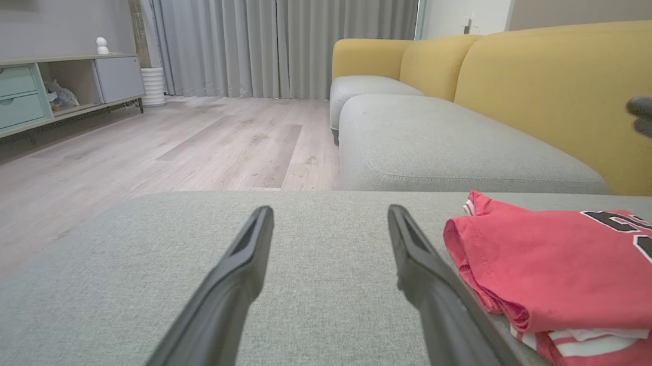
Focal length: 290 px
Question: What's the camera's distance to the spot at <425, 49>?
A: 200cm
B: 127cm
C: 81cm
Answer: A

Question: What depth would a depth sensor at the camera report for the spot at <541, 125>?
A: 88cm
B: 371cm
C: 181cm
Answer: A

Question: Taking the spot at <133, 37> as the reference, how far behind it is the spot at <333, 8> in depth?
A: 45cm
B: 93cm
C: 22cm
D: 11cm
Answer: A

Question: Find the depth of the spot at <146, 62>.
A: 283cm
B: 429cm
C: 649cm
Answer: A

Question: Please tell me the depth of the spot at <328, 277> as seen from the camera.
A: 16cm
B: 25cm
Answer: B

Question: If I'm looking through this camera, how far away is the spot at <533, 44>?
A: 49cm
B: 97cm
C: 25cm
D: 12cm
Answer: B

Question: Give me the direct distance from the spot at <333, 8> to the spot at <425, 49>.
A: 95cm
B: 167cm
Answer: B

